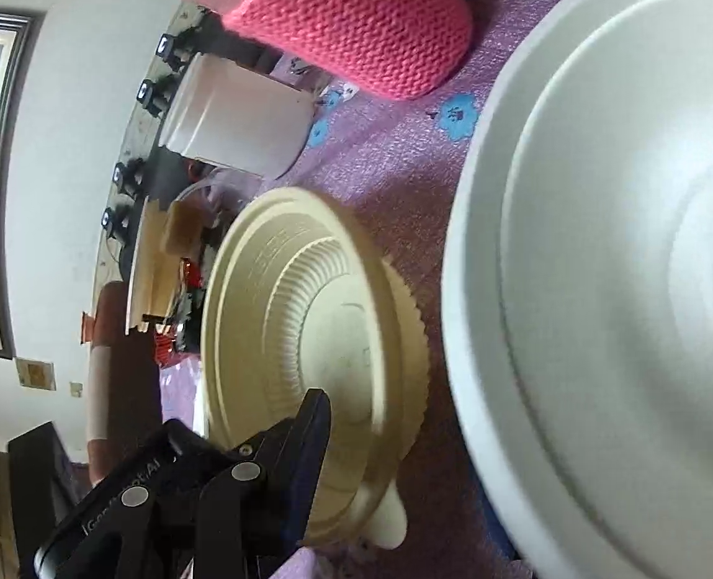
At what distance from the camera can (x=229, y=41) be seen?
3.104 feet

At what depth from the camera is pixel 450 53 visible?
0.495 feet

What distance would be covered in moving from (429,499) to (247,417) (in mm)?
97

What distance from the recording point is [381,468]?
0.094m

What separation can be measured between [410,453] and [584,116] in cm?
13.1

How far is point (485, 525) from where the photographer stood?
0.356ft

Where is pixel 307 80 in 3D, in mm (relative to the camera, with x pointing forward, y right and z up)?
(286, -45, 175)

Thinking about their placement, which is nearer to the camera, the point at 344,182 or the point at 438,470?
the point at 438,470

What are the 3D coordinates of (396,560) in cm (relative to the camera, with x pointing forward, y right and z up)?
(13.5, 1.4, -11.6)

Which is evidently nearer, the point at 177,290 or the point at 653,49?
the point at 653,49

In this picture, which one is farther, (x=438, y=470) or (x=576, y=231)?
(x=438, y=470)

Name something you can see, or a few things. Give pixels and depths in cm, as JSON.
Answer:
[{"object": "cream bowls", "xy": [306, 308], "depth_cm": 18.6}]

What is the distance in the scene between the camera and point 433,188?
0.157 m

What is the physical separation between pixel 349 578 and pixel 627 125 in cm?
21.8

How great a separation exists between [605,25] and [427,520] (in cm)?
17.1

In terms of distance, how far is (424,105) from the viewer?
17.0cm

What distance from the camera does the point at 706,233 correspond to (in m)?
0.067

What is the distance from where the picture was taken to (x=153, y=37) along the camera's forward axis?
100.3 centimetres
